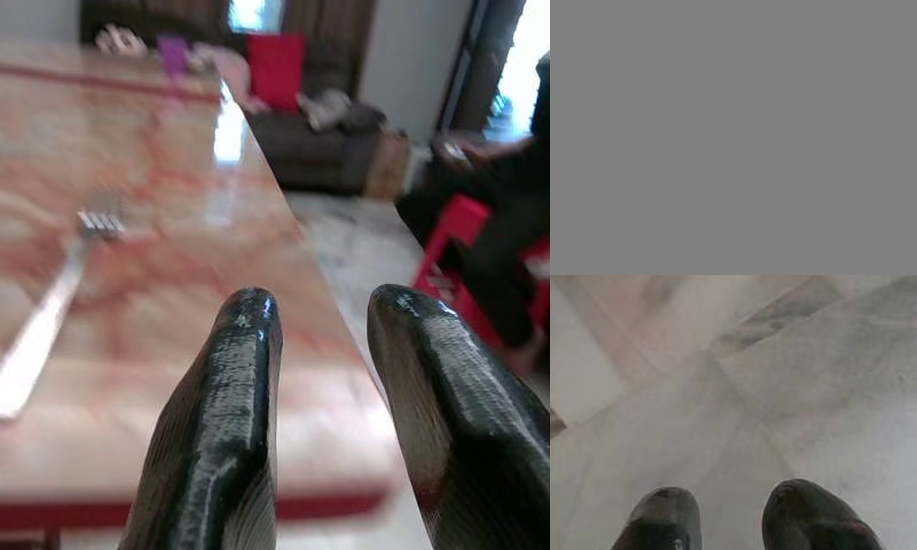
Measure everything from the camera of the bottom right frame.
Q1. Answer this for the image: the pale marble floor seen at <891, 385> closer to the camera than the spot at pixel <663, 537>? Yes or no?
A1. no

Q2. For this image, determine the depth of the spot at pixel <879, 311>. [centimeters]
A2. ~73.7 centimeters

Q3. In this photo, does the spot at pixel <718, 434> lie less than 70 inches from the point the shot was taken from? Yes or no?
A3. yes

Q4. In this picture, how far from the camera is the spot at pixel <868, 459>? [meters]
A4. ~0.688 meters

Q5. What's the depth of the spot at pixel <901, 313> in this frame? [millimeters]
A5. ~735 millimeters

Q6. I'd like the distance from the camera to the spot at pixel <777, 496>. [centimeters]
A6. ~9.8 centimeters

